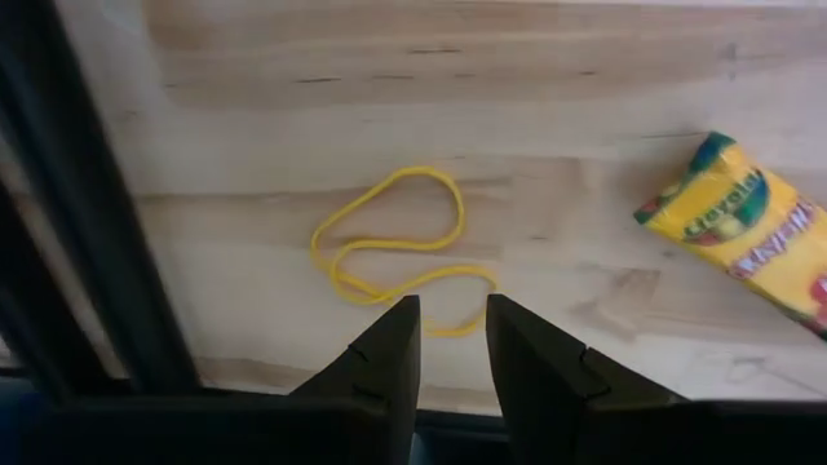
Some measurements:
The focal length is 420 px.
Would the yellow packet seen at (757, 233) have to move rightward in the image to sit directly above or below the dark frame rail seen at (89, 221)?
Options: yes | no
no
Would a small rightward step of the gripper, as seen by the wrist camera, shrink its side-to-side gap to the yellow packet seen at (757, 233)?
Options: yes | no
yes
